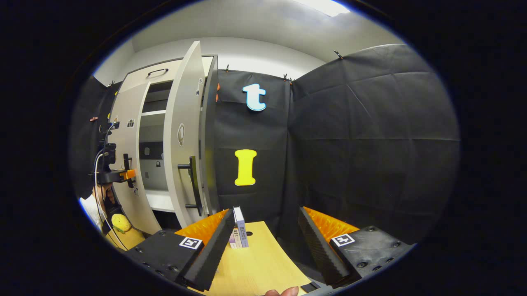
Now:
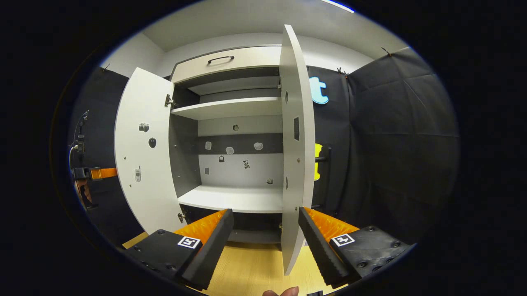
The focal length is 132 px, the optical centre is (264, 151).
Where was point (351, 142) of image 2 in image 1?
[288, 147]
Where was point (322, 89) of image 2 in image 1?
[260, 95]
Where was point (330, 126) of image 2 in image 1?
[266, 132]
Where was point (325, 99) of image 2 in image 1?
[262, 106]
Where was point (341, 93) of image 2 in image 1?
[282, 100]
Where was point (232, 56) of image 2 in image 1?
[167, 69]
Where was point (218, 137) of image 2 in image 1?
[154, 143]
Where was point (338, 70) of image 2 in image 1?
[284, 76]
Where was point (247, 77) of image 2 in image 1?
hidden
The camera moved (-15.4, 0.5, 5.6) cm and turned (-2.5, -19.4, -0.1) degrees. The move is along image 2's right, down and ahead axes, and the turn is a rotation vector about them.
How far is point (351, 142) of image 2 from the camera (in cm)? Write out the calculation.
Same point in image 1: (288, 147)
Lens distortion: too large to triangulate
Depth ≈ 90.1 cm
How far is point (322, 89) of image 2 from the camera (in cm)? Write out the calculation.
Same point in image 1: (260, 95)
Lens distortion: too large to triangulate
Depth ≈ 88.1 cm
